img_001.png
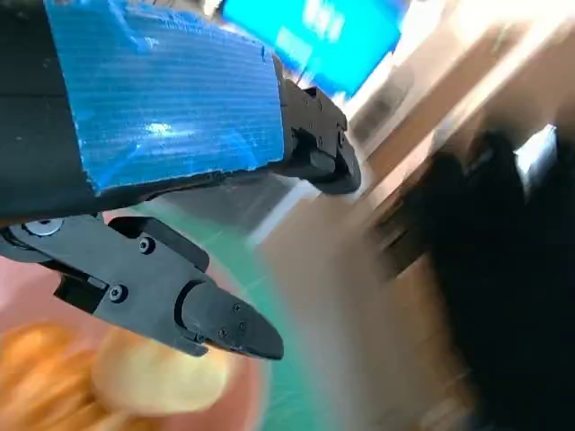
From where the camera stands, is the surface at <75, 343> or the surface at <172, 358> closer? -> The surface at <172, 358> is the nearer one.
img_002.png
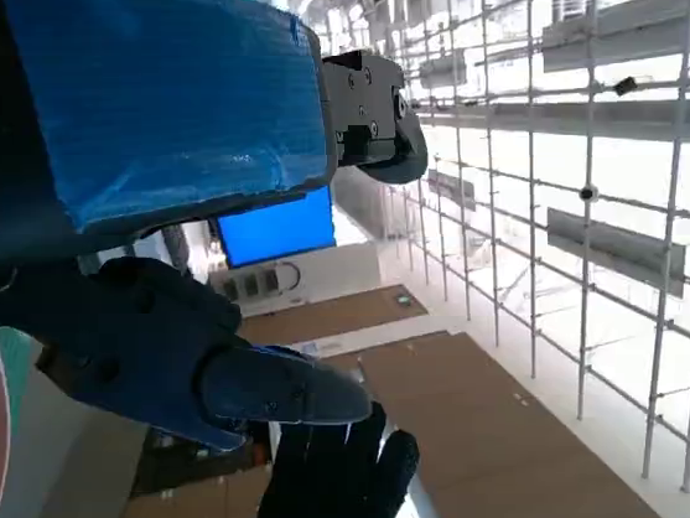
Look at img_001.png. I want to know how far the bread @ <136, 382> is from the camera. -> It's roughly 6.7 inches from the lens.
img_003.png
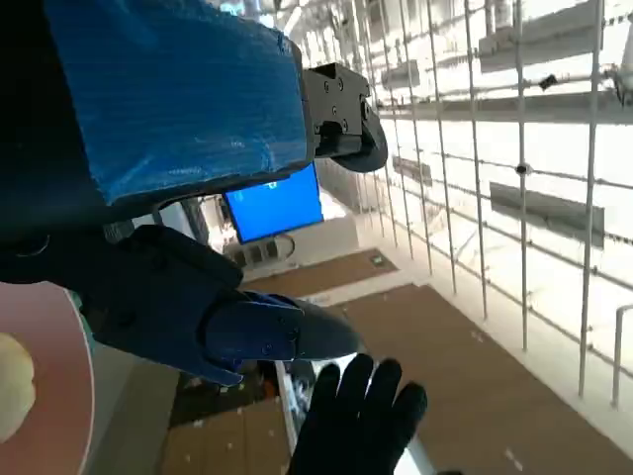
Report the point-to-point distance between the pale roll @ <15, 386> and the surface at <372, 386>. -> It comes to 9.3 inches.
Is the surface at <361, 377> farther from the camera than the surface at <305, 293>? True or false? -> False.
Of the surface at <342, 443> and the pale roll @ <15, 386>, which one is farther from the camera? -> The more distant is the surface at <342, 443>.
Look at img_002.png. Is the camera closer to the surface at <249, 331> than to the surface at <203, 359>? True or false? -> False.
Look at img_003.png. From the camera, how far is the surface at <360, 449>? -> The camera is 11.5 inches from the surface at <360, 449>.
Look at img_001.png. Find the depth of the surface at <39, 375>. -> I'd estimate 6.7 inches.
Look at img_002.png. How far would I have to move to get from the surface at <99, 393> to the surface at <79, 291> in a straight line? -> It's about 0.6 inches.
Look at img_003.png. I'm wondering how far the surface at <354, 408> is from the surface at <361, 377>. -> 1.0 inches
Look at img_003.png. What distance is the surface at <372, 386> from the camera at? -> Depth: 12.3 inches.
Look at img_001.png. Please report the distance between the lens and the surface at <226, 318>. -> About 3.9 inches from the camera.
